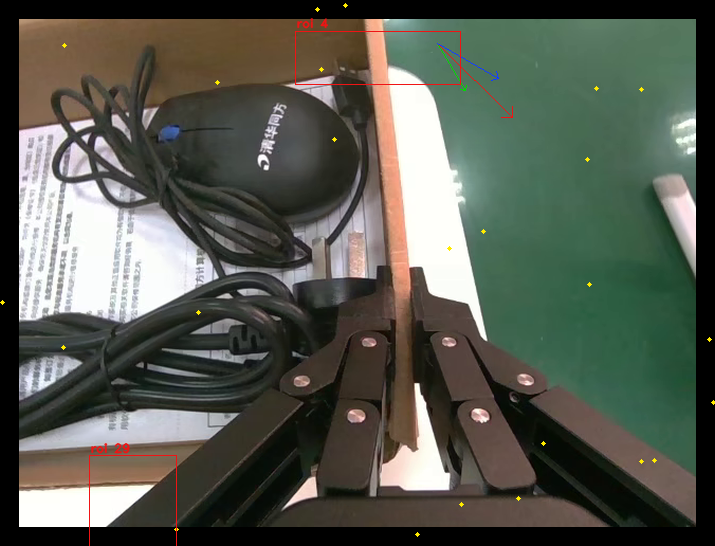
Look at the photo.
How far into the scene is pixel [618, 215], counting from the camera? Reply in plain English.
Estimated at 970 mm.
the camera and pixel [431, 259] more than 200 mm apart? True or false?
True
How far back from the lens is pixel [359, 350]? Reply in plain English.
Its depth is about 112 mm.
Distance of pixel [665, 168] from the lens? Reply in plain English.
Approximately 985 mm.
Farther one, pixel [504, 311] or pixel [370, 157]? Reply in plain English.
I'd go with pixel [504, 311].
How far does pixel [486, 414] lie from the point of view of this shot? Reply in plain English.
Around 87 mm.
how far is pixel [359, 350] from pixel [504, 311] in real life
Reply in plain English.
Estimated: 893 mm.
